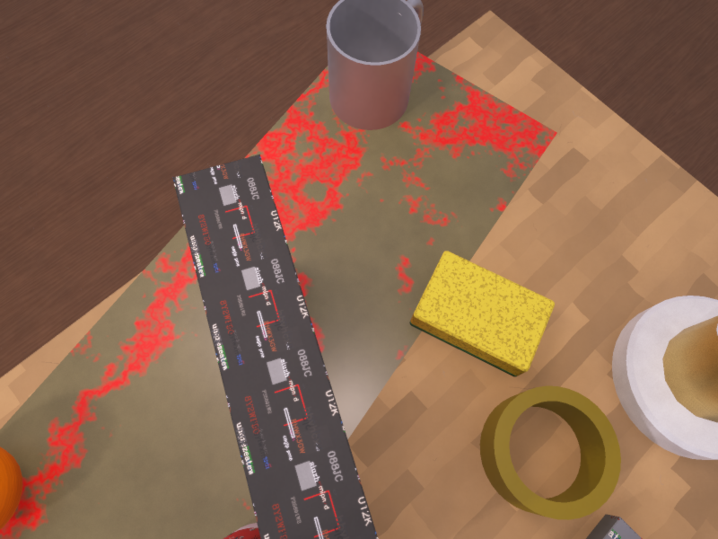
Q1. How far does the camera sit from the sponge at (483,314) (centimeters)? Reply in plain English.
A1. The depth of the sponge at (483,314) is 48.1 cm.

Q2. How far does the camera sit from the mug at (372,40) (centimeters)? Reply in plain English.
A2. The depth of the mug at (372,40) is 57.2 cm.

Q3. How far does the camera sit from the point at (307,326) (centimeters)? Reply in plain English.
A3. The depth of the point at (307,326) is 30.9 cm.

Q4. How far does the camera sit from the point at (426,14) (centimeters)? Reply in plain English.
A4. The depth of the point at (426,14) is 152.4 cm.

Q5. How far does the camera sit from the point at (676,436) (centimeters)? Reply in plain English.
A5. The depth of the point at (676,436) is 44.9 cm.

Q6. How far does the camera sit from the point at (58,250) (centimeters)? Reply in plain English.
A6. The depth of the point at (58,250) is 126.7 cm.

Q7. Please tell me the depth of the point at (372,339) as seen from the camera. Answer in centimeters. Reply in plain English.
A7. The camera sees the point at (372,339) at a depth of 50.5 cm.

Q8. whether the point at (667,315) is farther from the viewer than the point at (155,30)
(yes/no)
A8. no

